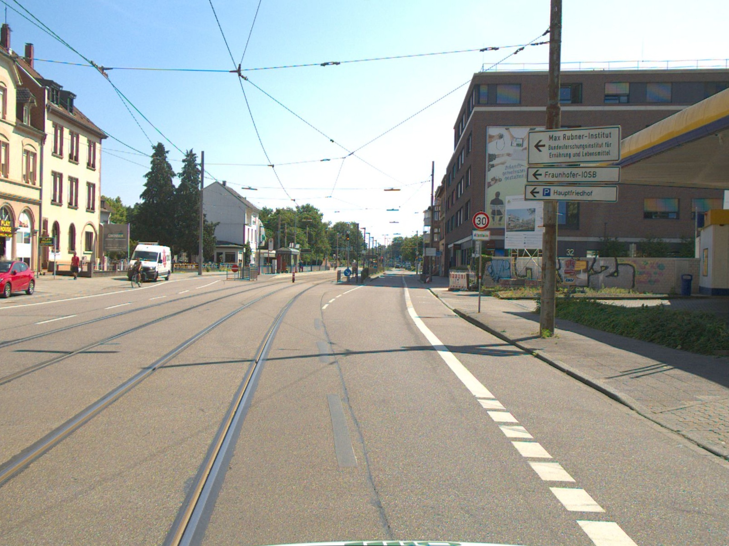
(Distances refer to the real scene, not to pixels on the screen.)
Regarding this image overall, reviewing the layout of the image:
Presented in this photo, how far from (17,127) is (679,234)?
1994 inches

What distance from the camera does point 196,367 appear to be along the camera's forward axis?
1068cm

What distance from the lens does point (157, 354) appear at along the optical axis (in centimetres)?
1196

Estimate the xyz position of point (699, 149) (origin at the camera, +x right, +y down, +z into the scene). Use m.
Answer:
(10.10, -3.55, 22.16)

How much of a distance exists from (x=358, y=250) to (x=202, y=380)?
170 ft

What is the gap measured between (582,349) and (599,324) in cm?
542

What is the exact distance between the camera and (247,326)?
17.5 metres

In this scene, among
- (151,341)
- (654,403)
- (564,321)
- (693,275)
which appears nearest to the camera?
(654,403)

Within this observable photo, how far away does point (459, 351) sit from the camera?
13.8 m

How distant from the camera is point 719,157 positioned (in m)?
23.7

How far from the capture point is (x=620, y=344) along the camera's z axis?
14.8 m

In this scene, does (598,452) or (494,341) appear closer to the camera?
(598,452)

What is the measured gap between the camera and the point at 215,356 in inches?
466

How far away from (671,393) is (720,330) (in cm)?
462

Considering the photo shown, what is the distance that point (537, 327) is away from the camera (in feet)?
62.0

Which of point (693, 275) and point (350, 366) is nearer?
point (350, 366)

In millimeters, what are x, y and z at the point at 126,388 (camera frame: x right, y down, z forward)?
(-2832, 1320, 8778)

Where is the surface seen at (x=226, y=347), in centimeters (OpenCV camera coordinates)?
(-248, 128, 1326)

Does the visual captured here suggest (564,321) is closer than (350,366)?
No

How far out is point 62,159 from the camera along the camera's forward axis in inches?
2138

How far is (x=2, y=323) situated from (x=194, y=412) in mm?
11867

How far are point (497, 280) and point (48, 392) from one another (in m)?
39.9

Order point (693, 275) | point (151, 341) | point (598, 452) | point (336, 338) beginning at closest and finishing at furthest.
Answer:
1. point (598, 452)
2. point (151, 341)
3. point (336, 338)
4. point (693, 275)
